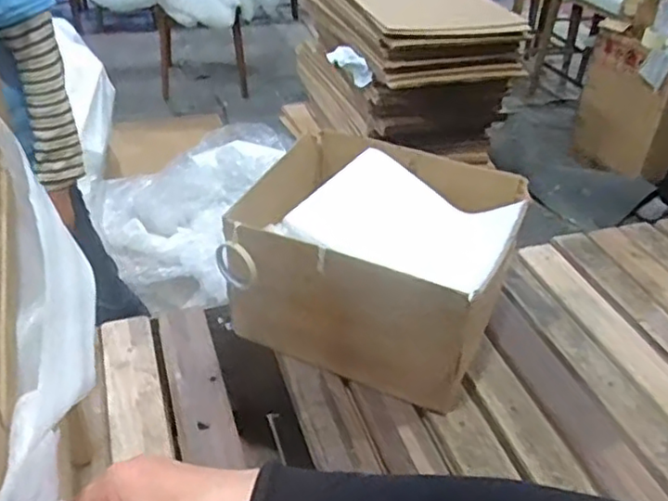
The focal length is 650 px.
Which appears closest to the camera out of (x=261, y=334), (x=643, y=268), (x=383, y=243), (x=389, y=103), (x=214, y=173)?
(x=261, y=334)

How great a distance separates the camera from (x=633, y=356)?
1.25m

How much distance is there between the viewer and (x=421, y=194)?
125.0 centimetres

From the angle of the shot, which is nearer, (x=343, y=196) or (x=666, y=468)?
(x=666, y=468)

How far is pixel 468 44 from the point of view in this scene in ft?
7.49

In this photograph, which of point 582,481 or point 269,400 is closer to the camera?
point 582,481

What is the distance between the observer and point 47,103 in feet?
3.80

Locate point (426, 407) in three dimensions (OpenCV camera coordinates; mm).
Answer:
(160, 272, 1120)

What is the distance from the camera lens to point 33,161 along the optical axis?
3.817 ft

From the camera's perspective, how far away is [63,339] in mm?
401

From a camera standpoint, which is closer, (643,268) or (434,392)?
(434,392)

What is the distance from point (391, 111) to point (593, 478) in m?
1.49

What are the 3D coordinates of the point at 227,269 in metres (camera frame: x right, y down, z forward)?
(-0.184, 0.033, 1.120)

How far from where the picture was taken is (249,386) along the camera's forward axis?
1.56m

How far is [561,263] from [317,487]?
3.905 feet

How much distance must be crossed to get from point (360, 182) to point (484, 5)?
1711 mm

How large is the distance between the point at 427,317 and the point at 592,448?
365mm

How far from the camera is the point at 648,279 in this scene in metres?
1.46

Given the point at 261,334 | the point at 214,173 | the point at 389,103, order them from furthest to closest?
1. the point at 214,173
2. the point at 389,103
3. the point at 261,334

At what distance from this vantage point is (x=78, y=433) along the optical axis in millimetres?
1012

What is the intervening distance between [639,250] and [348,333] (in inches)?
33.02

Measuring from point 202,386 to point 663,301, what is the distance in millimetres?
979

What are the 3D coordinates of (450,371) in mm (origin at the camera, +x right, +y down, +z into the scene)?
(192, 199, 1065)
